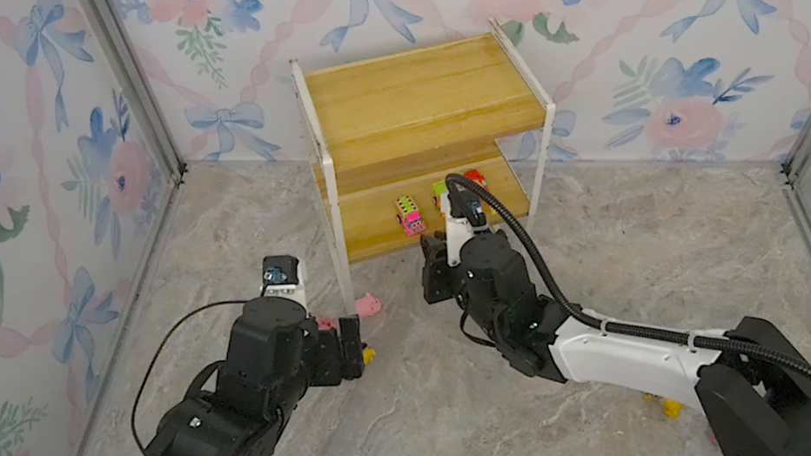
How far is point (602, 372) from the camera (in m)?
0.639
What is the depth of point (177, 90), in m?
1.134
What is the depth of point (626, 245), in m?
1.121
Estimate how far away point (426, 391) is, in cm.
95.0
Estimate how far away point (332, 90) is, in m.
0.872
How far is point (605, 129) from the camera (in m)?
1.212
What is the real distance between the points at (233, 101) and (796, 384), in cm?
98.6
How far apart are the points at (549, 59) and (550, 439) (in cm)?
60.4
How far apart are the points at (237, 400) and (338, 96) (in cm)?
43.5
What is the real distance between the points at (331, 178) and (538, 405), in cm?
44.7
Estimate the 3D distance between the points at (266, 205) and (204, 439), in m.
0.699
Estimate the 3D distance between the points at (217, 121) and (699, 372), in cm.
96.8
